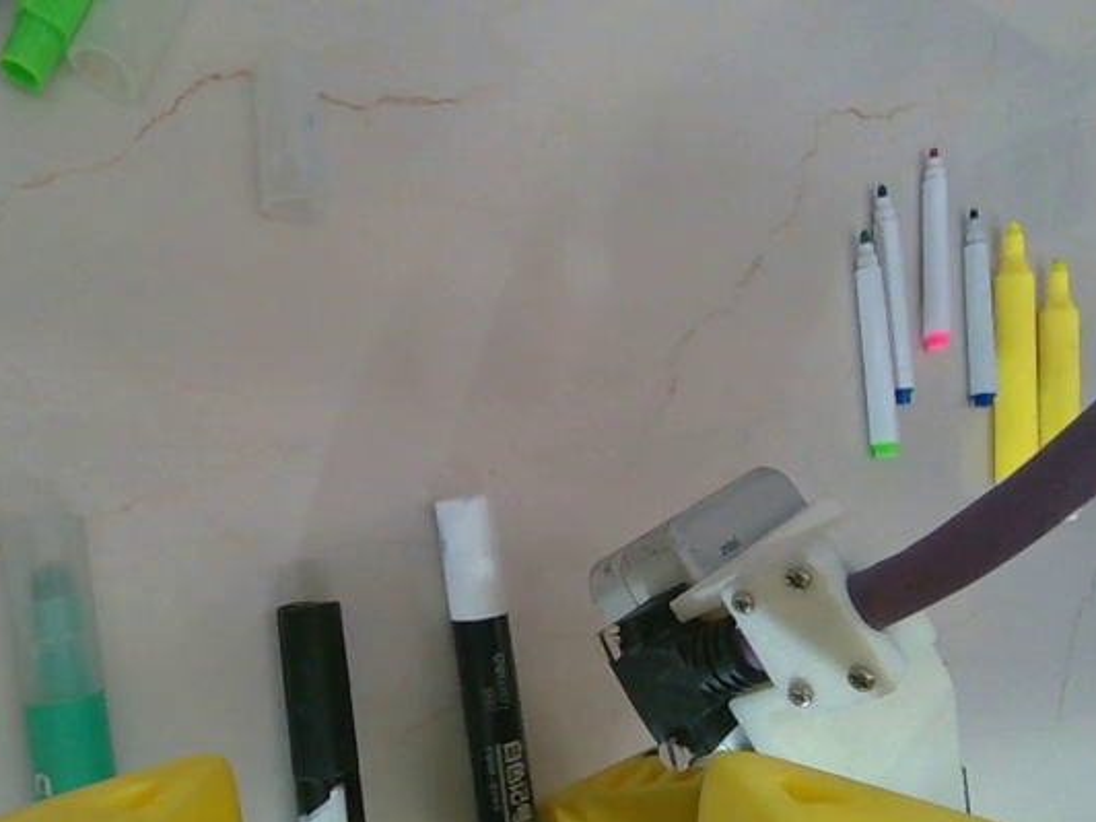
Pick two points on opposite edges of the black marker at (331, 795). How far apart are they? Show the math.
Physical span ≈ 1.5 cm
Opposite edges: (297, 800), (362, 792)
Span in the image = √((362 − 297)² + (800 − 792)²) = 65 px
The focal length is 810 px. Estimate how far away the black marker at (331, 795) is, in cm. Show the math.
Depth = focal length × physical span ÷ span in the image = 810 × 1.5 ÷ 65 = 18.7 cm
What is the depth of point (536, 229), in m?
0.236
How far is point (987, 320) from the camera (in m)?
0.346
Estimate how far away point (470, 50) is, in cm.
23.0
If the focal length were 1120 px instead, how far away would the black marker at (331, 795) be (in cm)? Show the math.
Depth = focal length × physical span ÷ span in the image = 1120 × 1.5 ÷ 65 = 25.8 cm
